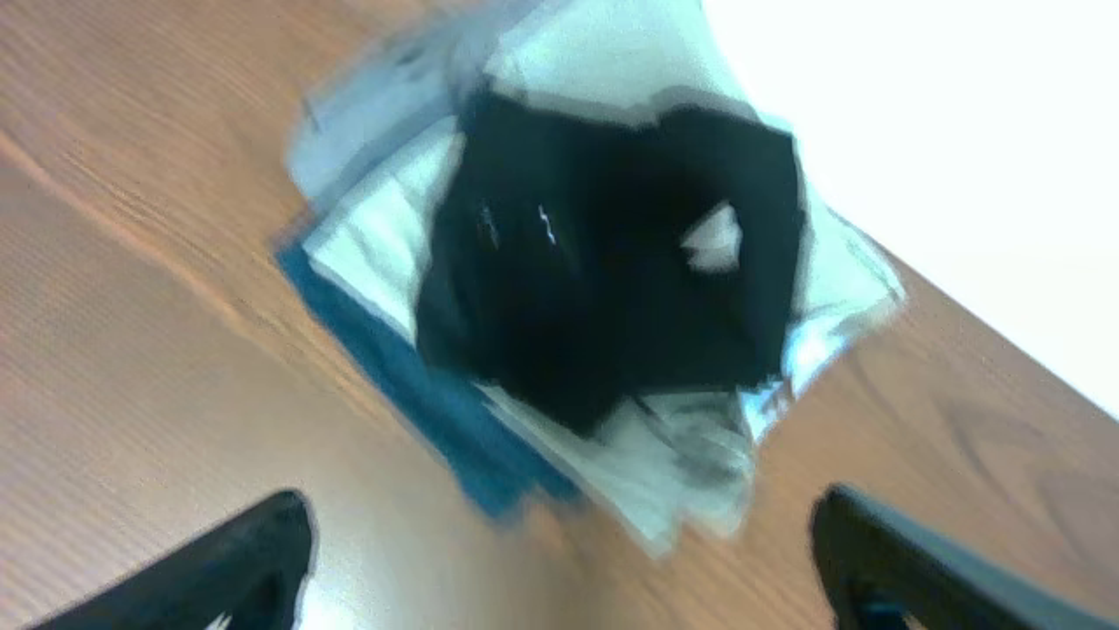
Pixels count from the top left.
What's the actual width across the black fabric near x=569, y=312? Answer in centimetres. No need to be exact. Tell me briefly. The black fabric near x=569, y=312: about 20 centimetres.
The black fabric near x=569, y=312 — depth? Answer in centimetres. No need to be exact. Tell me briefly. The camera is 30 centimetres from the black fabric near x=569, y=312.
